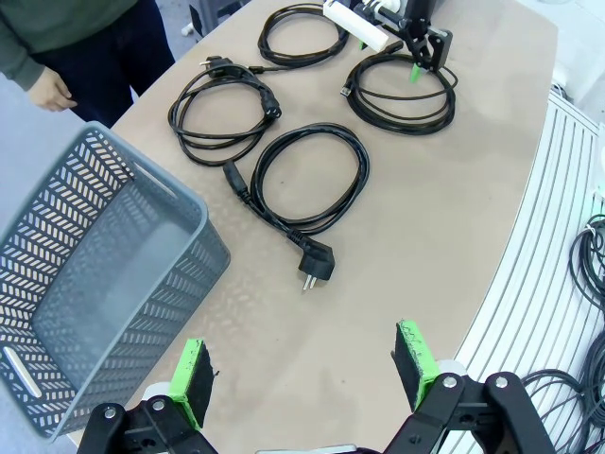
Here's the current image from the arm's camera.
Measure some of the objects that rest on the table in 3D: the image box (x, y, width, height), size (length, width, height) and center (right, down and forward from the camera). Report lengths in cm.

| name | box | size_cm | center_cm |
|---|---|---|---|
| black power cable | [223, 123, 147, 166] | [18.4, 15.8, 3.7] | [1.6, -4.3, 40.3] |
| black power cable | [168, 57, 114, 109] | [17.8, 14.5, 3.6] | [-12.4, -17.7, 45.9] |

